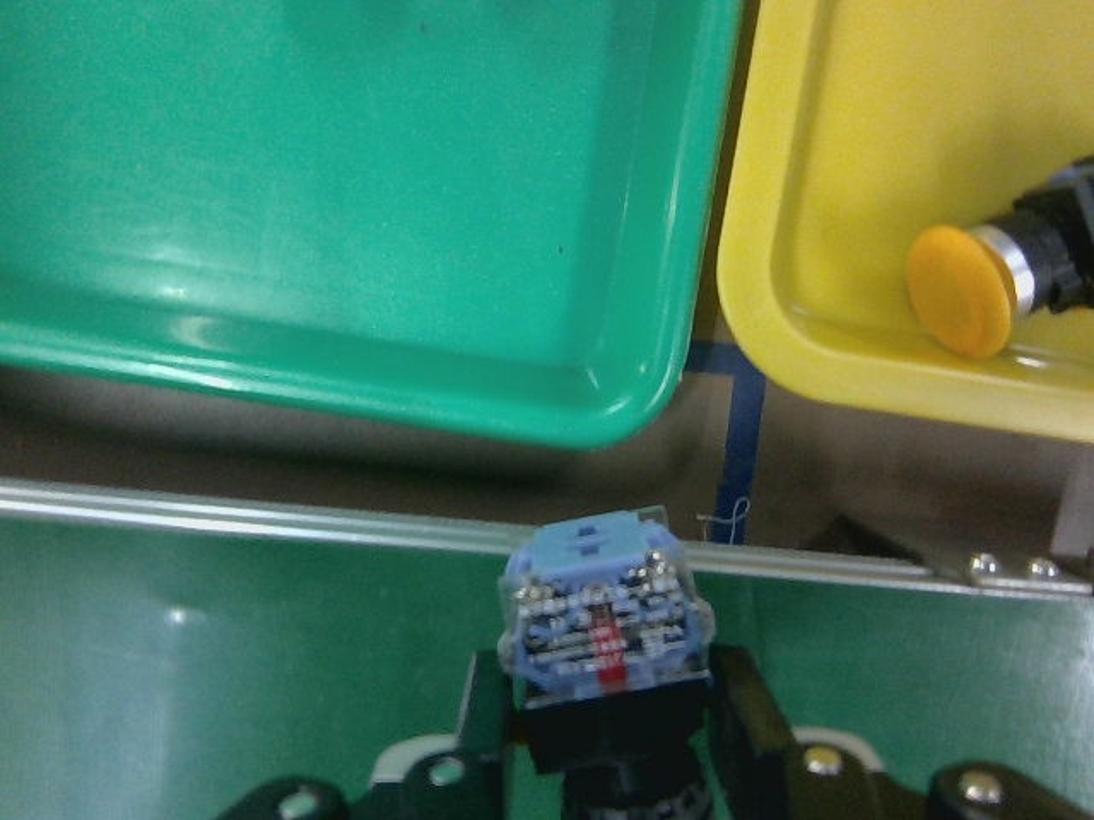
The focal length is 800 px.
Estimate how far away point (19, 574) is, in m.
0.174
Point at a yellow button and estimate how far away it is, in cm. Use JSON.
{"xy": [959, 281], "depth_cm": 21.5}
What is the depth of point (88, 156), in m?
0.231
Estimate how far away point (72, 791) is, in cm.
18.0
